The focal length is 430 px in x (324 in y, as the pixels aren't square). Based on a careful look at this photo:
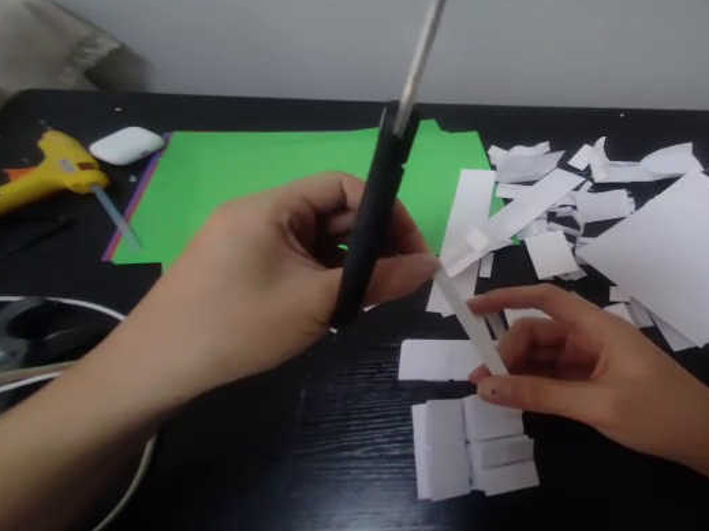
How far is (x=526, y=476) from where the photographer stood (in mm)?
283

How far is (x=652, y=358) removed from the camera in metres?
0.183

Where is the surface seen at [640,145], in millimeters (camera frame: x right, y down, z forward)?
(318, -184, 421)

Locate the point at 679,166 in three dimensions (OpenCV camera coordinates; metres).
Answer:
(0.340, -0.141, 0.383)

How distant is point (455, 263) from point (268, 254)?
23.3cm

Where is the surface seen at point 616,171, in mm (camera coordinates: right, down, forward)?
(273, -134, 404)

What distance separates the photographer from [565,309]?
0.704 ft

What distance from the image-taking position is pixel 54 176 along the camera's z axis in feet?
1.663

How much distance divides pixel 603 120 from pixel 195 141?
0.470 m

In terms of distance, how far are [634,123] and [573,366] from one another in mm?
428

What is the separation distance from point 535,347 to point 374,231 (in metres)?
0.146

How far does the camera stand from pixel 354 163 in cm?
49.8

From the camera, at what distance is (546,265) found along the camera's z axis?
1.178 ft

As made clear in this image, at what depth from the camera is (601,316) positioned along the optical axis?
0.667ft

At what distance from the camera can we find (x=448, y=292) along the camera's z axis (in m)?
0.217

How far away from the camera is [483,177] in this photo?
1.415ft

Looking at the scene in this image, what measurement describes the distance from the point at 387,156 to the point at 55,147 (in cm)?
48.5
